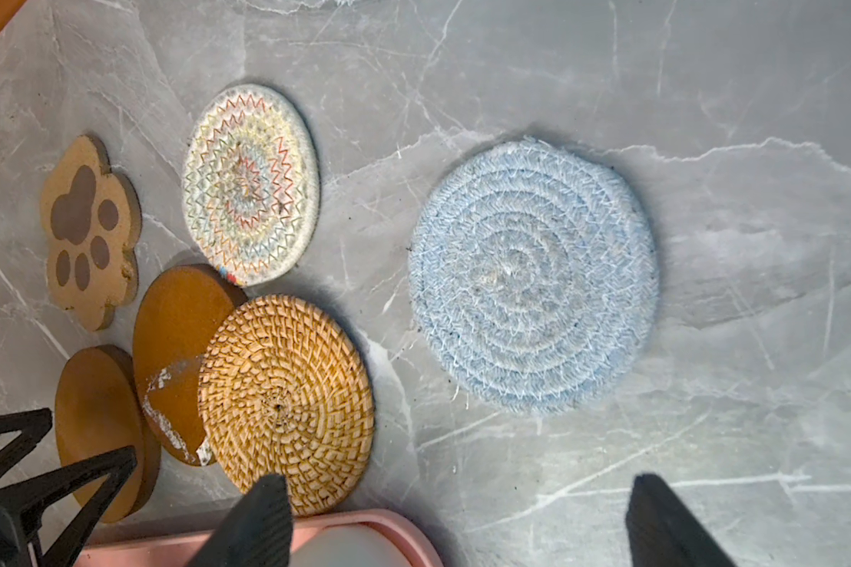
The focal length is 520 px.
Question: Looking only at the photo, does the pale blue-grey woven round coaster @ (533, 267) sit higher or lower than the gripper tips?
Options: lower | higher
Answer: higher

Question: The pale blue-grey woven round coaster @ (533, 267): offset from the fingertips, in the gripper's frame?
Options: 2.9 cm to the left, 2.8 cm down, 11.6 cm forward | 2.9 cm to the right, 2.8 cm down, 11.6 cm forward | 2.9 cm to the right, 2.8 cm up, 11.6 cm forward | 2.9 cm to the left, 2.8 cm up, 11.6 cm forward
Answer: 2.9 cm to the right, 2.8 cm down, 11.6 cm forward

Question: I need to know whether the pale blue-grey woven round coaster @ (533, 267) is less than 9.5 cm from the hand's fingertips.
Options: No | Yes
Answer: No

